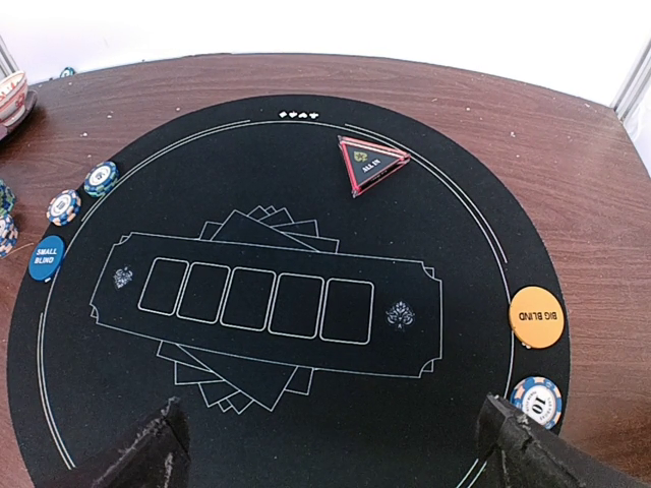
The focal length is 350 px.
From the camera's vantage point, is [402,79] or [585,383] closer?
[585,383]

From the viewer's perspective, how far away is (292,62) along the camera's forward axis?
410mm

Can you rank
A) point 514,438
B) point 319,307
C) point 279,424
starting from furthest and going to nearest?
point 319,307, point 279,424, point 514,438

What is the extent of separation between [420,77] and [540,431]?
1.359ft

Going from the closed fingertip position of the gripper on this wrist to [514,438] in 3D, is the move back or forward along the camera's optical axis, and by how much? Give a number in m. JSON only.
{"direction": "back", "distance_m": 0.021}

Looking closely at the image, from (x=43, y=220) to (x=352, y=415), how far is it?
0.364 meters

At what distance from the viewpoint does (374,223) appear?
0.889ft

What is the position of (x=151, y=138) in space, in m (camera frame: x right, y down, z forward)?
(-0.199, -0.114, 0.336)

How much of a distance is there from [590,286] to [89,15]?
776 millimetres

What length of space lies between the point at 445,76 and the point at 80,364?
1.622 feet

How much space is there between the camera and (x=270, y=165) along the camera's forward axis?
30.6 centimetres

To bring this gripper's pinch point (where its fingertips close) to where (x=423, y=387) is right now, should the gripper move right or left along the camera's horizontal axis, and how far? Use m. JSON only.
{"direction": "right", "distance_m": 0.058}

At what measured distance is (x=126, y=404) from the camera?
0.641 ft

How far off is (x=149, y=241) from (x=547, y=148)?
16.30 inches

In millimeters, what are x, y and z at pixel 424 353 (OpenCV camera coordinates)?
(63, 75, 217)

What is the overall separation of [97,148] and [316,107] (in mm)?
267

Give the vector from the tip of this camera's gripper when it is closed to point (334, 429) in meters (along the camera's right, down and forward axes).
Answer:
(0.001, 0.062, 0.100)

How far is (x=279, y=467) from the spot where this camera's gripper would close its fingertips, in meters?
0.125

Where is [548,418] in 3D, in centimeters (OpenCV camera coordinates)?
(14.7, 12.0, 18.0)

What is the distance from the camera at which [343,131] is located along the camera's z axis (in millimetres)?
329

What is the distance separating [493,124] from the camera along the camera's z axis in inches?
13.48

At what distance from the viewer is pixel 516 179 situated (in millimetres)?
300

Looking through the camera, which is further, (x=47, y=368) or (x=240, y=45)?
(x=240, y=45)

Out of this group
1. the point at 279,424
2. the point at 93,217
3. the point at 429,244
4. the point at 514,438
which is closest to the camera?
the point at 514,438

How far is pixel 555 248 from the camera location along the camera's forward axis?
259mm

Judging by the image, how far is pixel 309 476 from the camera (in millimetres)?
176

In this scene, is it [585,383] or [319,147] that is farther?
[319,147]
